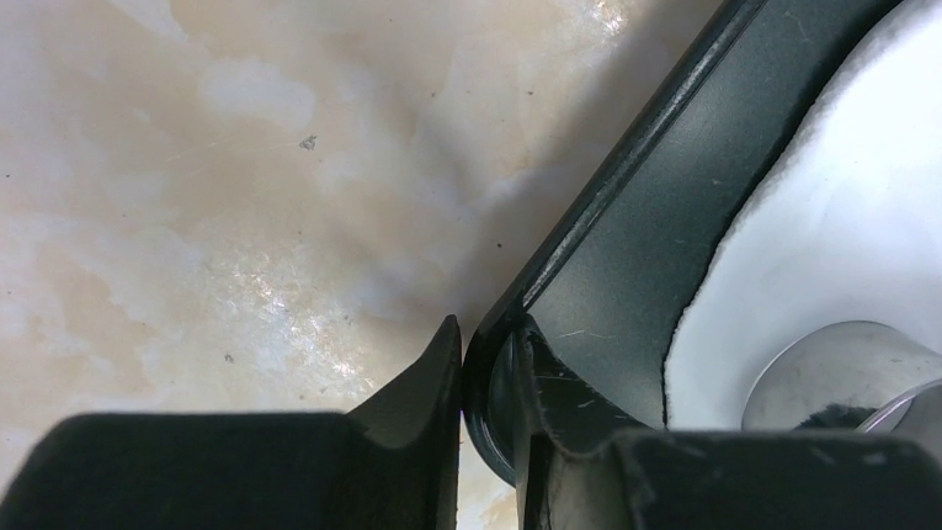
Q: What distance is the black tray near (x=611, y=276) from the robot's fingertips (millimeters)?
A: 38
